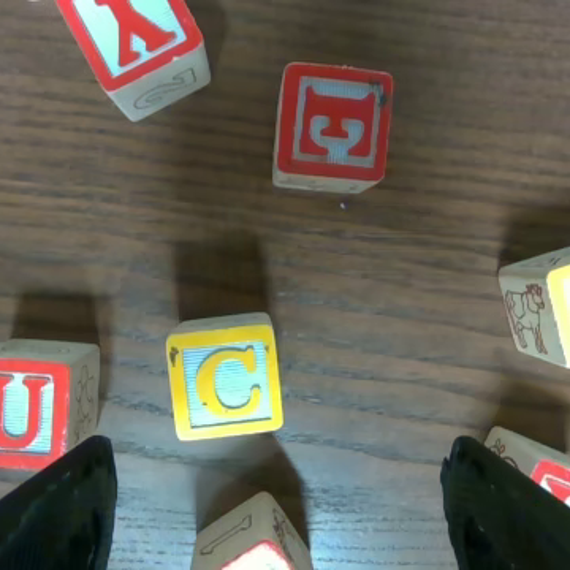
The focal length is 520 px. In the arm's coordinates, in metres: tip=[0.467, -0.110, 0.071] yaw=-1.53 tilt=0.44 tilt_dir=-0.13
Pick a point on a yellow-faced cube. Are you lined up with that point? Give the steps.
Yellow-faced cube: pixel (220, 349)
Spot straight below the gripper: (259, 404)
Gap right in the image ≈ -0.011 m
Gap up in the image ≈ 0.015 m
Image right, in the arm's axes = (cos(yaw), sin(yaw)) = (cos(-1.53), sin(-1.53)) = (0.041, -0.999)
Image up, in the arm's axes = (-sin(yaw), cos(yaw)) = (0.999, 0.041)
Move = gap right · image right + gap up · image up = -0.011 · (0.041, -0.999) + 0.015 · (0.999, 0.041) = (0.015, 0.012) m
Target = tip + move = (0.467, -0.110) + (0.015, 0.012) = (0.482, -0.098) m
Length of the move = √(0.015² + 0.012²) = 0.019 m
Lined up (within 0.02 m)? 0.019 < 0.02, so yes
